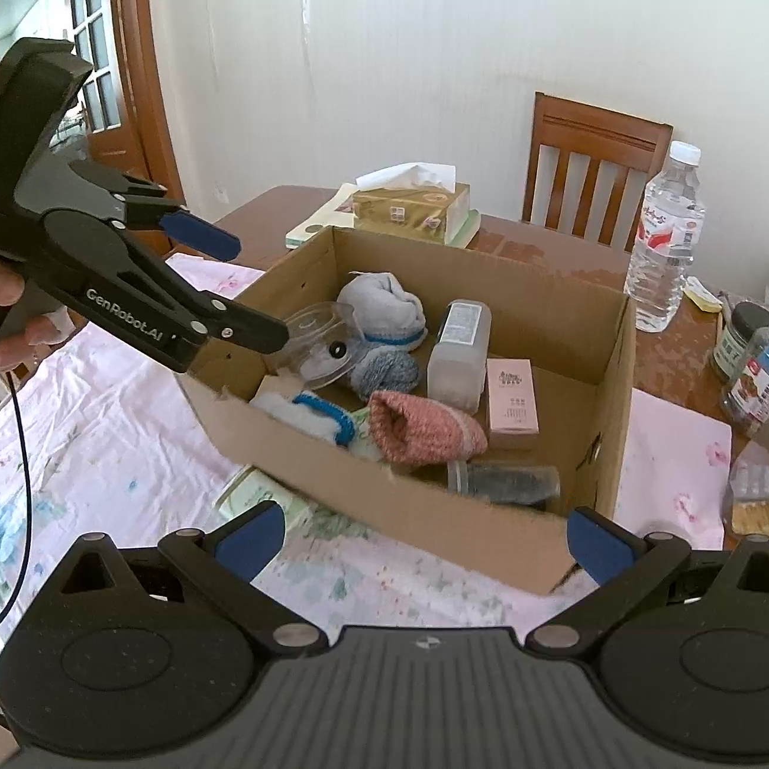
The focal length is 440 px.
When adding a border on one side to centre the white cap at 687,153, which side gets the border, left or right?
right
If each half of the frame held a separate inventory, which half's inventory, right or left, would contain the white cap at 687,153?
right
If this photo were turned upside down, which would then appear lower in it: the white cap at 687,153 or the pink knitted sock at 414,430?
the white cap
